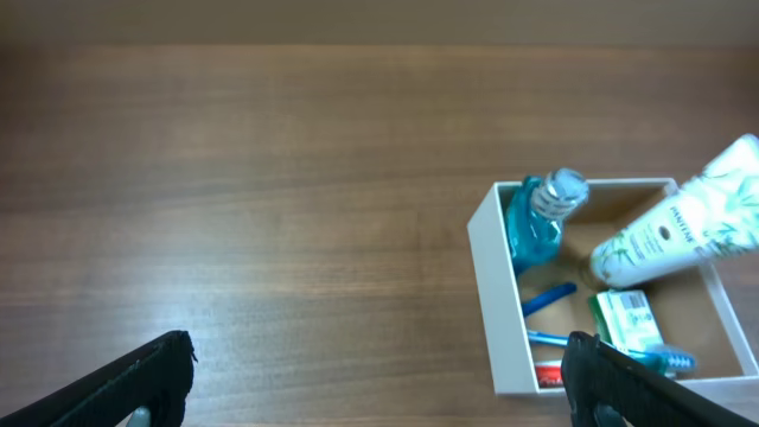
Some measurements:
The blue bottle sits 28.5 cm from the camera.
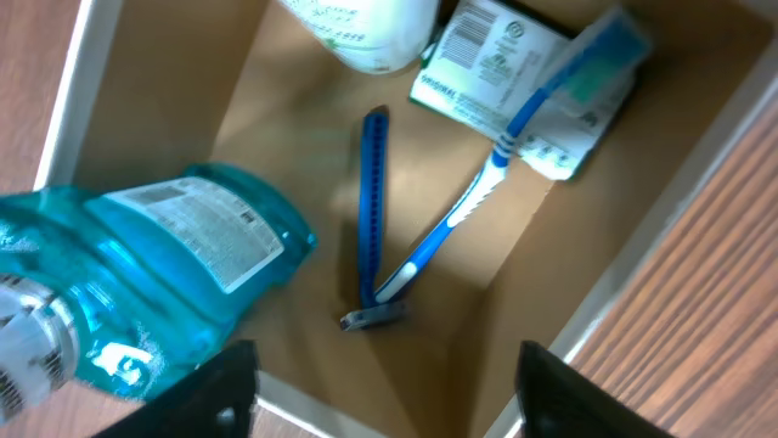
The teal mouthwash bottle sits 11.5 cm from the camera.
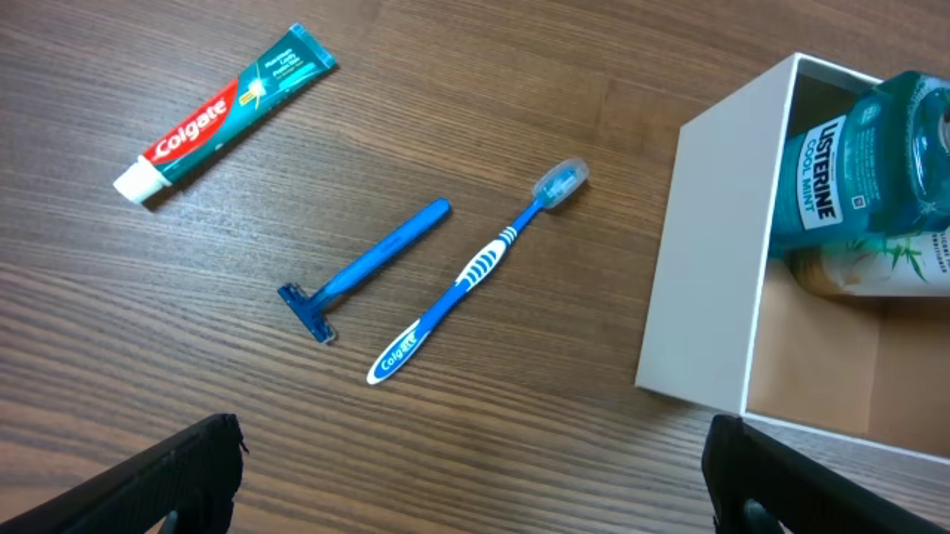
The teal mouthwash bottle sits 20.7 cm from the camera.
